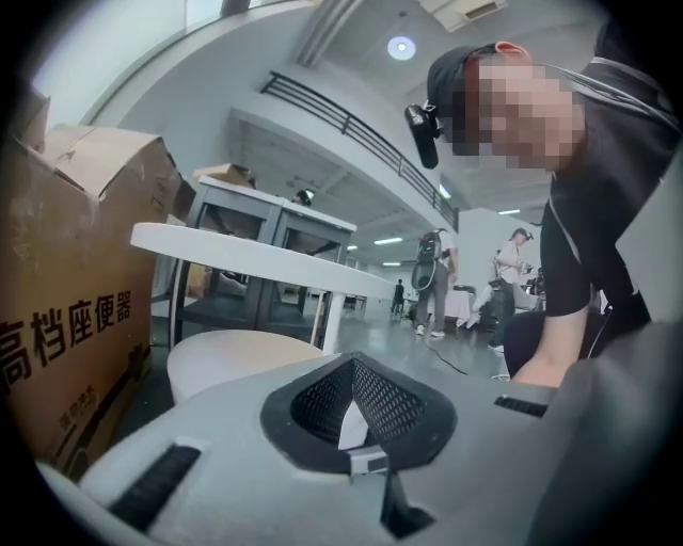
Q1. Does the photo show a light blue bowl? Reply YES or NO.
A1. NO

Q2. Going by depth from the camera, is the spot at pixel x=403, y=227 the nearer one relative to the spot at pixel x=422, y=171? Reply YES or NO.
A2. NO

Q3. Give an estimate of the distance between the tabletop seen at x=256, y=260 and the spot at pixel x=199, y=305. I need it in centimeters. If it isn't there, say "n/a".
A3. 86.5 centimeters

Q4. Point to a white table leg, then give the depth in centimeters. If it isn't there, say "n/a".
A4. x=331, y=319, 16.4 centimeters

